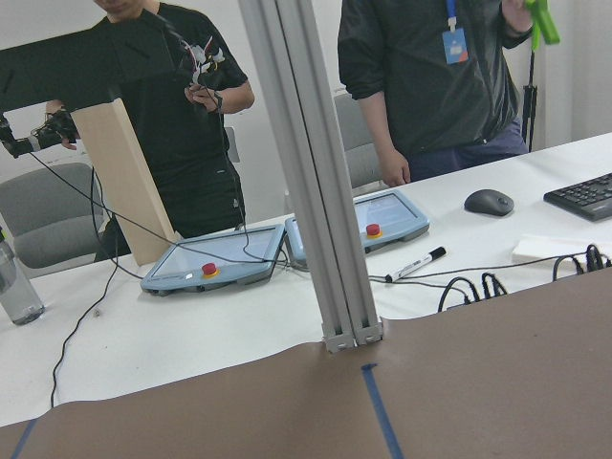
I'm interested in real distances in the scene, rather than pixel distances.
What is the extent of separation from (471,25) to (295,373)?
1.083 metres

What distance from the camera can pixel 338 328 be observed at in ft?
1.621

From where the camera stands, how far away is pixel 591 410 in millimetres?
370

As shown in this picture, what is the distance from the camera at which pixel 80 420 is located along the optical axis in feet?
1.615

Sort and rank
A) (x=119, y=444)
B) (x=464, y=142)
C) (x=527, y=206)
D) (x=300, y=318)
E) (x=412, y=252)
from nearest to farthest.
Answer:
1. (x=119, y=444)
2. (x=300, y=318)
3. (x=412, y=252)
4. (x=527, y=206)
5. (x=464, y=142)

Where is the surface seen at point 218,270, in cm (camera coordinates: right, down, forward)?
(-17.4, 7.5, 88.1)

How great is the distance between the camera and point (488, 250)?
2.589 ft

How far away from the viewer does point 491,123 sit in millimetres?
1299

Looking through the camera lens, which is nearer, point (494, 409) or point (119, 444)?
point (494, 409)

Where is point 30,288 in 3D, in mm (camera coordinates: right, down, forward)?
(-594, 121, 953)

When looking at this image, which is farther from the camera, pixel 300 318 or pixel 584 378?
pixel 300 318

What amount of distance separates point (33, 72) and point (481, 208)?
96.2 cm

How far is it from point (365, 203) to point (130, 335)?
55.8cm

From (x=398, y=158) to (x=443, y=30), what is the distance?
0.361 meters

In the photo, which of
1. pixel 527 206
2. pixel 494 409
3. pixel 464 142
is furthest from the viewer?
pixel 464 142

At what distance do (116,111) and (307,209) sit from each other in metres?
0.712

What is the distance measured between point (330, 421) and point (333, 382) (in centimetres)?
4.8

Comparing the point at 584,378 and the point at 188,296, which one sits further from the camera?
the point at 188,296

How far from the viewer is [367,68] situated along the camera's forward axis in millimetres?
1258

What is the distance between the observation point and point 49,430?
0.489m

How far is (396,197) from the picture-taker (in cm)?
100.2

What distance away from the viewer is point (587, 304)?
0.475 m

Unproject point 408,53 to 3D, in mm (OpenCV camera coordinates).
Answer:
(278, -486, 1207)
